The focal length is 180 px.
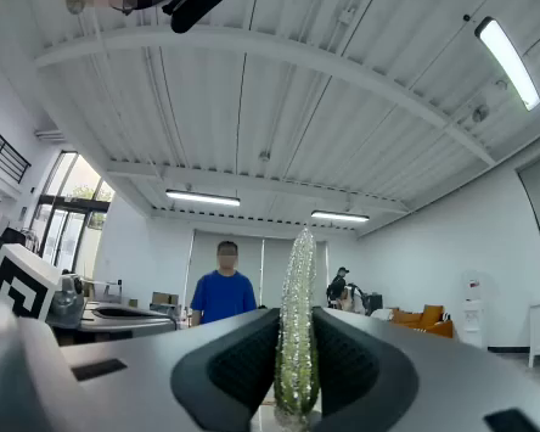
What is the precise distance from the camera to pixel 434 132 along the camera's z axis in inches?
60.57

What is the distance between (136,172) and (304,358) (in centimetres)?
326.1

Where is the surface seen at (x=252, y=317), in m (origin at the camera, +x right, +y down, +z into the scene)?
(-0.010, 0.052, 0.088)

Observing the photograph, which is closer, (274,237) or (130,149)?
(130,149)

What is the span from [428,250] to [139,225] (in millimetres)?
6378

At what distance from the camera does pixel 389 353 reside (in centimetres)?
5.5

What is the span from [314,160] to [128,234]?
4489 mm

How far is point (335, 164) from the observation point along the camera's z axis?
238.2 centimetres

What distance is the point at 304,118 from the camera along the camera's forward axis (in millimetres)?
1747

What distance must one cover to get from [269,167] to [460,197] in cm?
326.5

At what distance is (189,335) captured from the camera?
7.1 cm

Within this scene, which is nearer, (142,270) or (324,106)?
(324,106)

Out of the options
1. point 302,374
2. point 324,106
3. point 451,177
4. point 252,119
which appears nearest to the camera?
point 302,374

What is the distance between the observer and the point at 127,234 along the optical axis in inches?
156.18

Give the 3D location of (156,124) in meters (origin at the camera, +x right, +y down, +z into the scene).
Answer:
(-1.356, -1.058, 1.915)

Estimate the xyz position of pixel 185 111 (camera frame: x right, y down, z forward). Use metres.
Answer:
(-0.915, -1.095, 1.755)

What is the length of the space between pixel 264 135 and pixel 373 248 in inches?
157.06

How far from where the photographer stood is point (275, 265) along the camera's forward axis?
4.57m

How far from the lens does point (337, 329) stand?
0.07 m

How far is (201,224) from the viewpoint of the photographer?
14.731ft

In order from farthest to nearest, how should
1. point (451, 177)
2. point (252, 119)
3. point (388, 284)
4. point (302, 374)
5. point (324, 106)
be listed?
point (388, 284)
point (451, 177)
point (252, 119)
point (324, 106)
point (302, 374)

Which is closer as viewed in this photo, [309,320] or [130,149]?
[309,320]

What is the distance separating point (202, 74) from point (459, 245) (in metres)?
4.18
